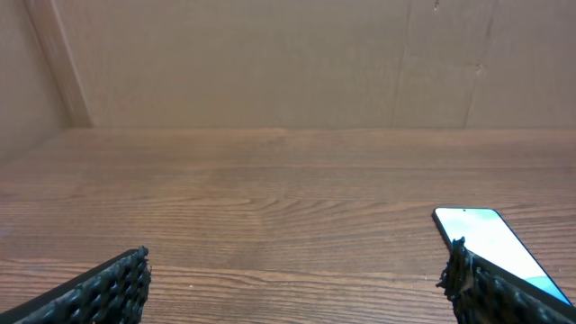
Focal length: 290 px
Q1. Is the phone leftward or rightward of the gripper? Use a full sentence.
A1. To grasp the phone, the jaws have to slide right.

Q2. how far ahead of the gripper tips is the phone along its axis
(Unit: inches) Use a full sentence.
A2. The fingertips would draw even with the phone after a forward move of 8 in.

